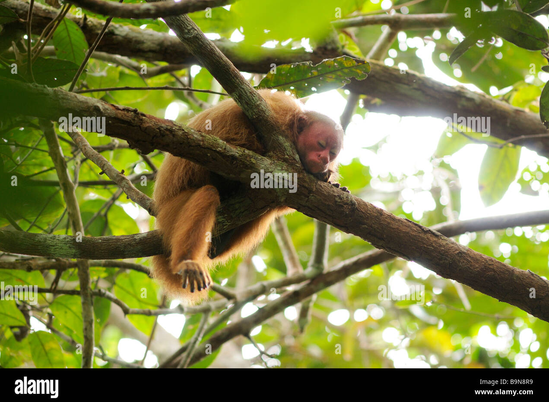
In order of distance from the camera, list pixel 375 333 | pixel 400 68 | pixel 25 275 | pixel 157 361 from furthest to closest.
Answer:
1. pixel 375 333
2. pixel 157 361
3. pixel 400 68
4. pixel 25 275

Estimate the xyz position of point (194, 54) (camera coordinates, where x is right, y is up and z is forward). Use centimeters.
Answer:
(-52, 96, 282)

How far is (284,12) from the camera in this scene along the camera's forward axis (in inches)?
37.7

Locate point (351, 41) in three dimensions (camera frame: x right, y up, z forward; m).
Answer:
(1.00, 2.08, 5.62)

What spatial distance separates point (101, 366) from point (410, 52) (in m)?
6.52

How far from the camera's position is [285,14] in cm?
95

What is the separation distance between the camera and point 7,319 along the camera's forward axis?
13.6 ft

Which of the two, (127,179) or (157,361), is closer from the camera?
(127,179)

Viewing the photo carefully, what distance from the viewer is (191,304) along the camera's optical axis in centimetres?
421

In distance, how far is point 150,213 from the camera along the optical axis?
129 inches

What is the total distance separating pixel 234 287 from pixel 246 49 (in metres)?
9.18

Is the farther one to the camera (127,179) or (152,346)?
(152,346)

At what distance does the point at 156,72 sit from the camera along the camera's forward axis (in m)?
5.29

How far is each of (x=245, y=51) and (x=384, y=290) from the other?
20.7 feet

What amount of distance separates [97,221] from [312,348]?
7.04m

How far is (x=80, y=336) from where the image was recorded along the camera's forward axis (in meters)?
4.64

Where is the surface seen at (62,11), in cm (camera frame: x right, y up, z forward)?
(-142, 127, 289)

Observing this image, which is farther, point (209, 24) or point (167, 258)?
point (209, 24)

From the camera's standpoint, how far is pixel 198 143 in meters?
2.71

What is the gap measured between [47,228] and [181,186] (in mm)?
1770

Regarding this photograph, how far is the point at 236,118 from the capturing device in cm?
356

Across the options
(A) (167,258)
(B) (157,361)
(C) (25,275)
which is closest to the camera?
(A) (167,258)

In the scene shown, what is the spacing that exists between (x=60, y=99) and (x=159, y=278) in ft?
6.63
